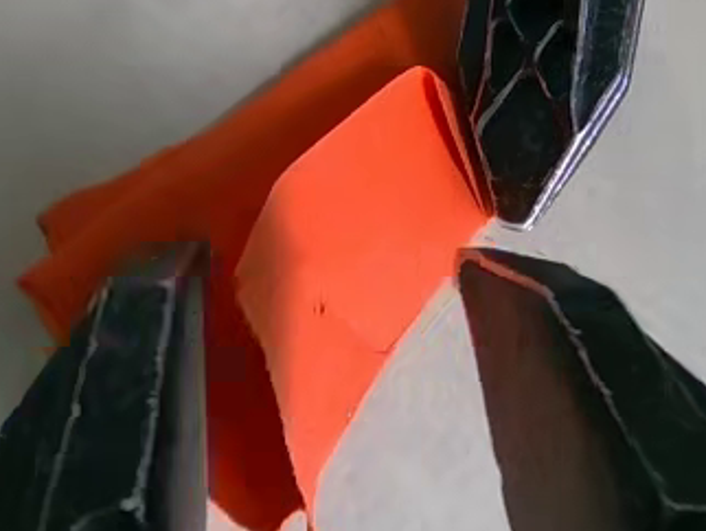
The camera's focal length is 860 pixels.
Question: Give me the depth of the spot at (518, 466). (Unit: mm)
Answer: 93 mm

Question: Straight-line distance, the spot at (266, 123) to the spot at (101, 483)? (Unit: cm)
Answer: 7.9 cm

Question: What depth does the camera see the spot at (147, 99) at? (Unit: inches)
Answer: 4.7 in

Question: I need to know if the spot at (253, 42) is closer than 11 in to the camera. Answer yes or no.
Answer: Yes

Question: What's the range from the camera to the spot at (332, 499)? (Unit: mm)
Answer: 124 mm

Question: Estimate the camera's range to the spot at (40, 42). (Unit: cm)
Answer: 10.9 cm

